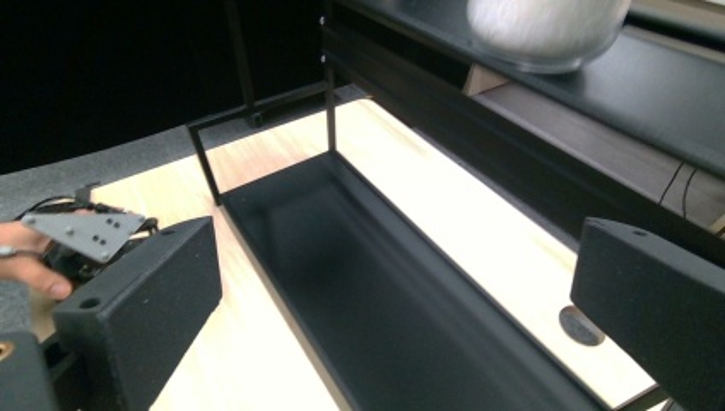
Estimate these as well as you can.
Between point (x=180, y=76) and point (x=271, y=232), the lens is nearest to point (x=271, y=232).
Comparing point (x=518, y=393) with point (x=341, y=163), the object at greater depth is point (x=341, y=163).
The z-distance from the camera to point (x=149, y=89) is 140.4 cm.
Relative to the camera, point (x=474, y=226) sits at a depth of 51.7 cm.
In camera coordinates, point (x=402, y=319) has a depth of 39.6 cm.
